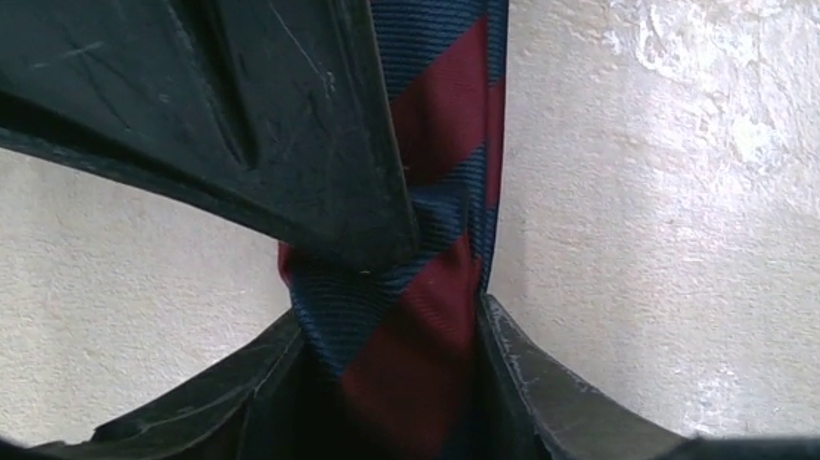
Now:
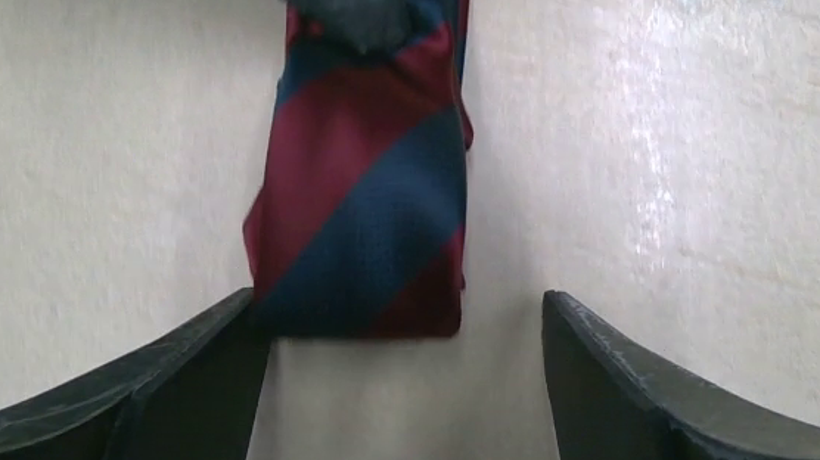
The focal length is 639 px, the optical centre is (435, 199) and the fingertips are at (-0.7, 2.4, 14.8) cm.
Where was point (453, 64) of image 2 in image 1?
[476, 271]
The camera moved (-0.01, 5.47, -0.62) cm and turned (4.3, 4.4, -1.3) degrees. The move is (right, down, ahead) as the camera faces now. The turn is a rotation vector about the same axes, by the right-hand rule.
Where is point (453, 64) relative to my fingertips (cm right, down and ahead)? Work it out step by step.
Same point in image 1: (476, 271)
Lens distortion: small
Corrected for the turn = (476, 271) rotated by (-4.3, -4.4, 1.3) degrees = (425, 320)
Shift in y = 320 - 64 = 256 px
Pixels from centre = 320 - 199 = 121 px
Depth = (focal length * move down - pixels from centre * move ahead) / shift = (639 * 5.47 - 121 * (-0.62)) / 256 = (3495.33 - (-75.02)) / 256 = 3570.35 / 256 = 13.9 cm
Right of the camera = (x - centre x) * depth / focal length = (453 - 435) * 13.9 / 639 = 0.4 cm
Down from the camera = (y - centre y) * depth / focal length = (64 - 199) * 13.9 / 639 = -2.9 cm
From the fingertips = (right, down, depth) - fingertips = (0.4, -2.9, 13.9) - (-0.7, 2.4, 14.8) = (1.1, -5.3, -0.9) cm
Between the fingers? no
